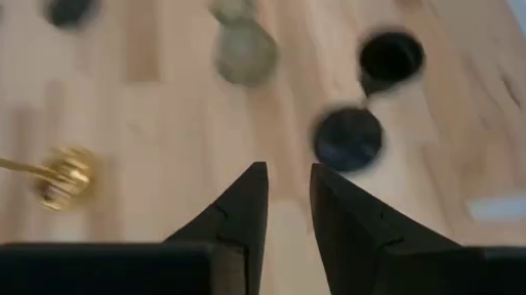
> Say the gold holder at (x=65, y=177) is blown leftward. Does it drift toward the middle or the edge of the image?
The edge.
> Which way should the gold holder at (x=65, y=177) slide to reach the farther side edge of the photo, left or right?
Right.
